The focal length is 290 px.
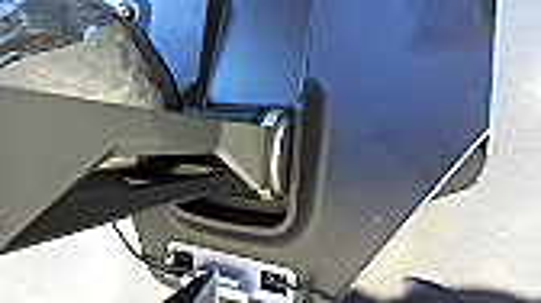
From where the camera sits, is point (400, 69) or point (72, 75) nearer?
point (72, 75)

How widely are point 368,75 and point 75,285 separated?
117.6 centimetres

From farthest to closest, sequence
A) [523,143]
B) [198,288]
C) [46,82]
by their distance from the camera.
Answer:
1. [523,143]
2. [46,82]
3. [198,288]

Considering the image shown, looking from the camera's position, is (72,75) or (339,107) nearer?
(72,75)

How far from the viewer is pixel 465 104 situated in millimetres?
333

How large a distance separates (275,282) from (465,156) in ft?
0.94

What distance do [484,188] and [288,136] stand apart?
1.442ft

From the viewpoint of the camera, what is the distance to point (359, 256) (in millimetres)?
363

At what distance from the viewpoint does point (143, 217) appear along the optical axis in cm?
51.3

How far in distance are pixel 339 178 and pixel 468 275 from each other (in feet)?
1.37

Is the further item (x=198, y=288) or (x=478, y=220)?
(x=478, y=220)

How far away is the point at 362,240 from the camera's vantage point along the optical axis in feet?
1.18

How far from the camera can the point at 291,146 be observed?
14.18 inches

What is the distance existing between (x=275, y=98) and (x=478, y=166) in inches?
10.68

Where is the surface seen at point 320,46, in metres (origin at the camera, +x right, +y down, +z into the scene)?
(0.069, -0.142, 0.395)

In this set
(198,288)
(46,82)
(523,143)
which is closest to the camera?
(198,288)

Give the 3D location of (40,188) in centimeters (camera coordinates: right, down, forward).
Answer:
(-10.2, 1.6, 12.9)

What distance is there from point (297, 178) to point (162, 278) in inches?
12.38

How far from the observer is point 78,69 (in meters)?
0.23

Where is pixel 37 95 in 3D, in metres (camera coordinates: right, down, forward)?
(-0.101, -0.024, 0.126)

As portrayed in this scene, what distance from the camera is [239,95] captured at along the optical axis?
1.522 feet

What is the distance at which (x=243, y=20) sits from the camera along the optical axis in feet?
1.57

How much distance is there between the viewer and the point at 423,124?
1.134 ft
